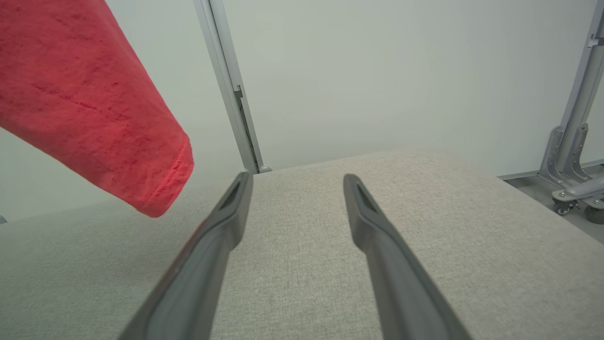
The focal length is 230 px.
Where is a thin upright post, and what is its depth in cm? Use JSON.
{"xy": [231, 89], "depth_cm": 64.1}
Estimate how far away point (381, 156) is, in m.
0.436
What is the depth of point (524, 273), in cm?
19.1
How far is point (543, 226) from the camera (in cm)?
23.5
